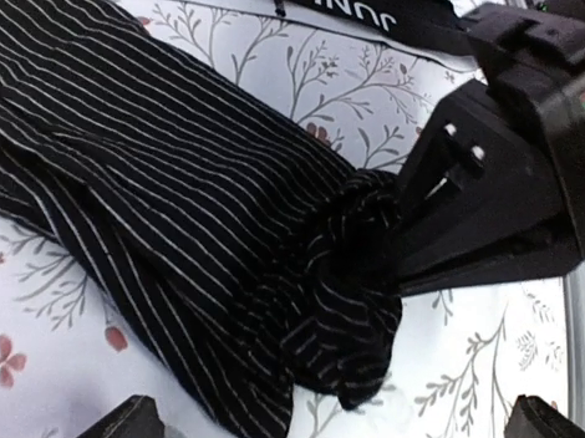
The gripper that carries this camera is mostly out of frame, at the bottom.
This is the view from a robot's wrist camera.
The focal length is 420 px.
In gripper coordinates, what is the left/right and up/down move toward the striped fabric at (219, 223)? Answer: To center the striped fabric at (219, 223) on the tool axis, the gripper moves 3.6 centimetres to the left and 2.8 centimetres up.
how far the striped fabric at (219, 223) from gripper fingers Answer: From the fingertips, the distance to the striped fabric at (219, 223) comes to 7.0 centimetres.
